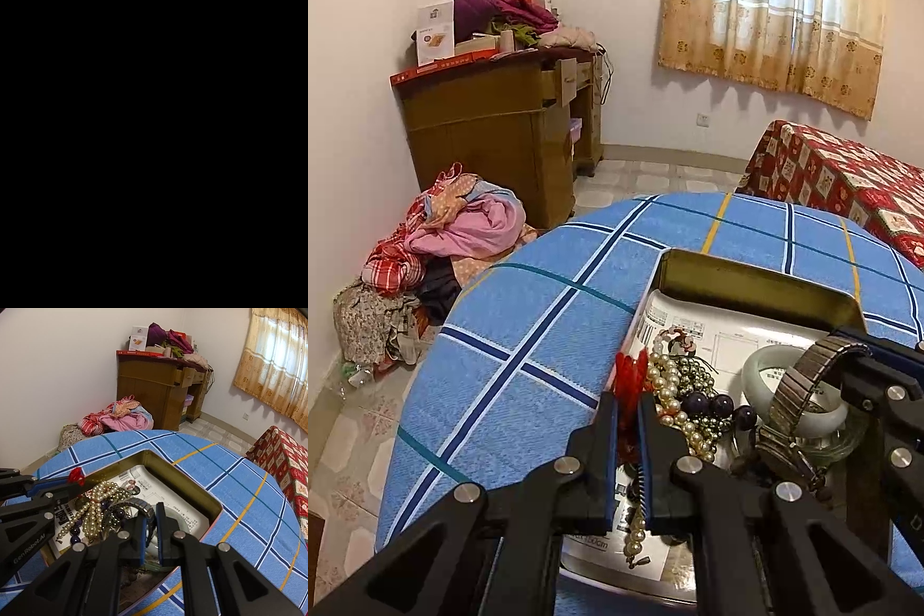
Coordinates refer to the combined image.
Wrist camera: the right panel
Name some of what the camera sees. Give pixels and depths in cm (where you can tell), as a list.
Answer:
- metal tin [756,276]: 20.5 cm
- wooden desk [504,119]: 88.6 cm
- pale jade bangle [756,377]
- curtained window [773,19]
- red patterned cover [909,218]
- blue checked table [536,335]: 20.0 cm

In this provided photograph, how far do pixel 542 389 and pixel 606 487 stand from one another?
0.109 m

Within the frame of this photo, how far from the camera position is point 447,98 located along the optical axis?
82.4cm

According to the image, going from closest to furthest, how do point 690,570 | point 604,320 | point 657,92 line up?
point 690,570, point 604,320, point 657,92

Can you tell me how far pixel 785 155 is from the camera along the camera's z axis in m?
0.937

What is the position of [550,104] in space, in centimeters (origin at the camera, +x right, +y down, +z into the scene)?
(-21.8, -66.7, 89.8)

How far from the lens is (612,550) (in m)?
0.116

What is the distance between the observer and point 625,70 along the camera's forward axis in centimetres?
160.8

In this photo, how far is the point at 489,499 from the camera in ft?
0.215

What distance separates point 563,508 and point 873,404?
10.5cm

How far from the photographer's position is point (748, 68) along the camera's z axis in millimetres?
1413

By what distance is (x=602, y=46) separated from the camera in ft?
4.919

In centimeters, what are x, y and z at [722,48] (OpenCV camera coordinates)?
(60.7, -153.0, 136.8)

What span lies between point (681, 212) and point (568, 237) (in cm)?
12.3

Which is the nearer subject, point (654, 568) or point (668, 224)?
point (654, 568)

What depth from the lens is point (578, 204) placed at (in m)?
1.587

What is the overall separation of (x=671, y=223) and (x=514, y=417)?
0.228 m

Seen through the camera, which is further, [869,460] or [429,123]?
[429,123]
